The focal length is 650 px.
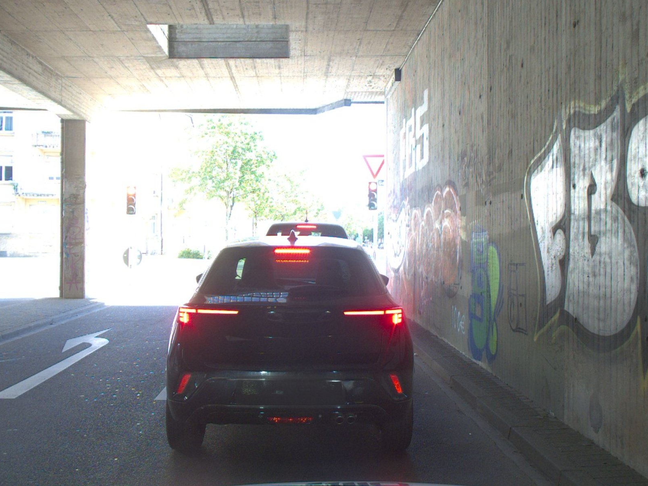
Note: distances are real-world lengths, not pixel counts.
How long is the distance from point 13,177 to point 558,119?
48.0 metres

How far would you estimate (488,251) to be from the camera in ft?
24.7

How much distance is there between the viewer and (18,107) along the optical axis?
16927mm

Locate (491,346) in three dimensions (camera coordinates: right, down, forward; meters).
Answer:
(1.89, 1.12, 7.41)

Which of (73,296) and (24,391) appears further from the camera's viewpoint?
(73,296)

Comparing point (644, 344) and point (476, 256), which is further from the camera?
point (476, 256)

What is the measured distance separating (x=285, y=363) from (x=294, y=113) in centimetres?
1402

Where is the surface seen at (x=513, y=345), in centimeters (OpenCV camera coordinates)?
(193, 99, 668)

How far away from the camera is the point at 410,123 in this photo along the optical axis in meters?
12.7

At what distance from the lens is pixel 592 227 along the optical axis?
16.1 feet

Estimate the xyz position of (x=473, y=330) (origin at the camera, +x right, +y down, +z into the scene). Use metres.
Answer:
(1.87, 1.04, 8.19)

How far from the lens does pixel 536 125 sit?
239 inches

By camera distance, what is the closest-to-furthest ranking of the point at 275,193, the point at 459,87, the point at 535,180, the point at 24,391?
the point at 535,180 → the point at 24,391 → the point at 459,87 → the point at 275,193

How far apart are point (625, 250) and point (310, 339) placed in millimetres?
2216

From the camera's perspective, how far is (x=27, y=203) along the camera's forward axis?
154 feet

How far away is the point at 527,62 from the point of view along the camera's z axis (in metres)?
6.32

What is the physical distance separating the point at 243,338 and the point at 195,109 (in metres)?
14.0

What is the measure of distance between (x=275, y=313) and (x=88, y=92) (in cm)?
1250

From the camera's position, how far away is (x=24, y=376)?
7161mm

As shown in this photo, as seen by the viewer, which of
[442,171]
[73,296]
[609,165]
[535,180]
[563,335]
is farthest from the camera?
[73,296]

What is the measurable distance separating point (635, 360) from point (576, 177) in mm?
1511

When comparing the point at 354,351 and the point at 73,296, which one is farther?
the point at 73,296

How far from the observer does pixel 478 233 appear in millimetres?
7995
